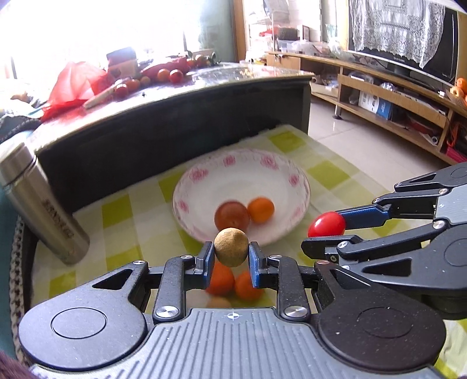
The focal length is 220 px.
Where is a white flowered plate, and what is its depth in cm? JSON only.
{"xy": [242, 175], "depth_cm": 33.8}
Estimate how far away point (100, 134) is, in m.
0.274
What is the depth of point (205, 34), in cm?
216.2
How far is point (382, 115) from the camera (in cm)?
97.5
